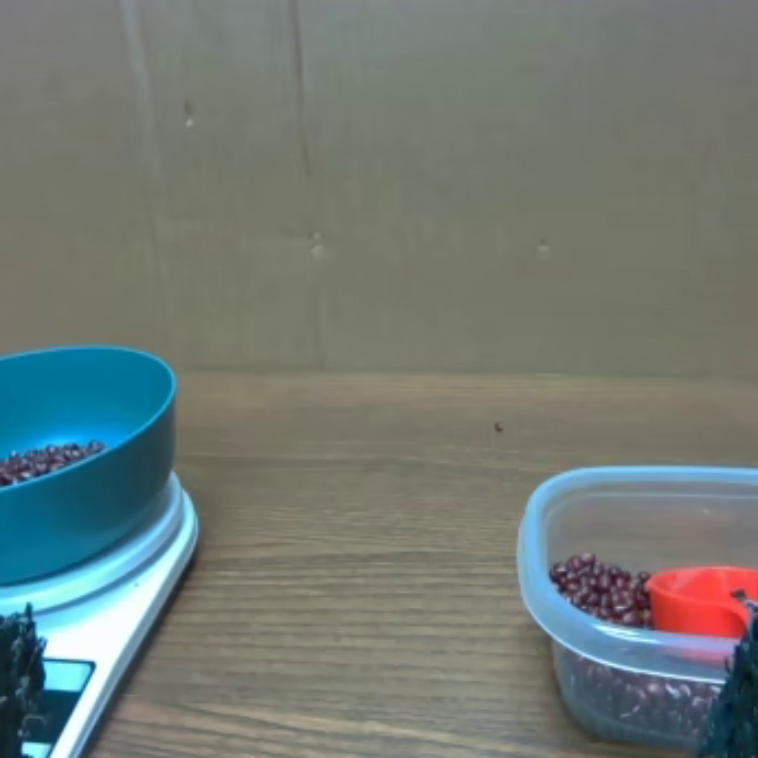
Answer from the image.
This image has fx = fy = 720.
the orange scoop left-right relation to gripper	right
gripper tip distance to the blue bowl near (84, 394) (inches)	15.4
fingertips to the orange scoop along approach axis (inches)	5.7
